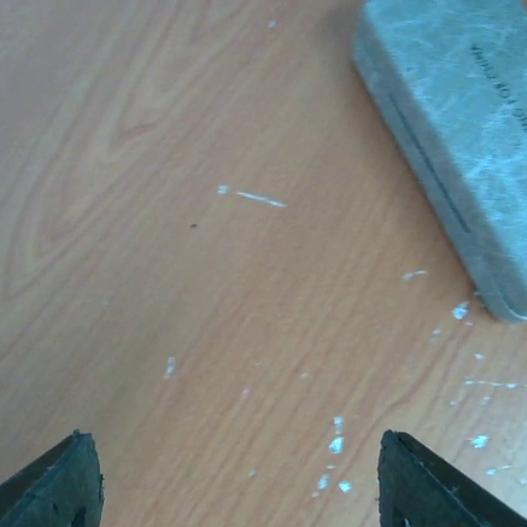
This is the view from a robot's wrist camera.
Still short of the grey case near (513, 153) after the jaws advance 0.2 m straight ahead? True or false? False.
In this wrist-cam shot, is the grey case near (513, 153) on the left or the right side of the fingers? Right.
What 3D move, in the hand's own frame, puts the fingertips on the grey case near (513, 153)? 0.112 m right, then 0.042 m up, then 0.126 m forward.
